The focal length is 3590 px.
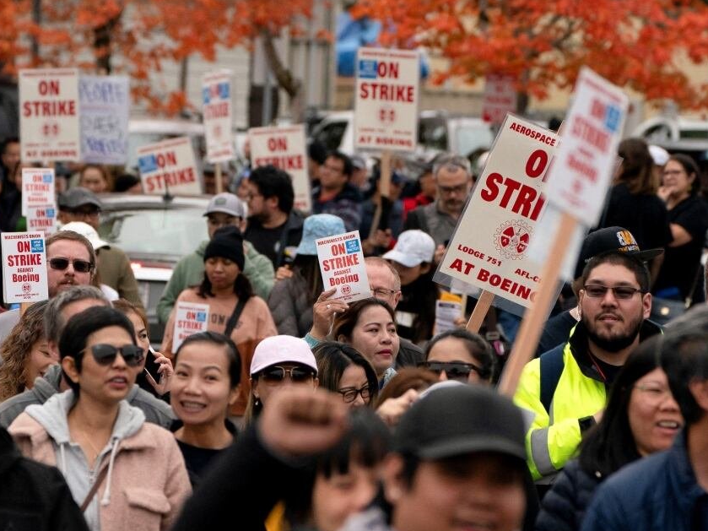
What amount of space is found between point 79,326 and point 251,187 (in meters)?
13.6

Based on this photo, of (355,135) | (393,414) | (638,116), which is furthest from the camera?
(638,116)

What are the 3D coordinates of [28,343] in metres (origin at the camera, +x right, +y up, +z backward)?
(-1.33, -0.32, -14.65)

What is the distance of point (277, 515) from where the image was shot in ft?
35.6

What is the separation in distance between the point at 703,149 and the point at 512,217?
25.9 m

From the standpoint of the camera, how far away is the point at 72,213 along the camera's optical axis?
24.3 metres

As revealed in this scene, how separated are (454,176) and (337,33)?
53.3 meters

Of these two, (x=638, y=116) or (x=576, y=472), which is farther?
(x=638, y=116)

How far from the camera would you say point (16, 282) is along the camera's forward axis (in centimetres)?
1757

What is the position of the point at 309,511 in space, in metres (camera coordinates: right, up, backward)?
(-0.10, -0.54, -7.92)

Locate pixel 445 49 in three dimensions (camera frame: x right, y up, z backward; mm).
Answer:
(1050, 2488, -41305)

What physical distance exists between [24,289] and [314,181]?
20274 mm

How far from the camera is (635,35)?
228ft

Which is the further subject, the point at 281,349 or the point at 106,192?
the point at 106,192

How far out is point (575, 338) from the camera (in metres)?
13.3

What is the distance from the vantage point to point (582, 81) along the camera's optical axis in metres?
9.28

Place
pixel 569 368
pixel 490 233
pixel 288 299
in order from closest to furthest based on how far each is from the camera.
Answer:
1. pixel 569 368
2. pixel 490 233
3. pixel 288 299

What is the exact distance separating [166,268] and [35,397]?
43.4 feet

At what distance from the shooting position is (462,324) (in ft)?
64.4

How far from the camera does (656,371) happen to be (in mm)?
10552

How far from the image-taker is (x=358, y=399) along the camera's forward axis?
13.7 m

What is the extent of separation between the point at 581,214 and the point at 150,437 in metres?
3.08
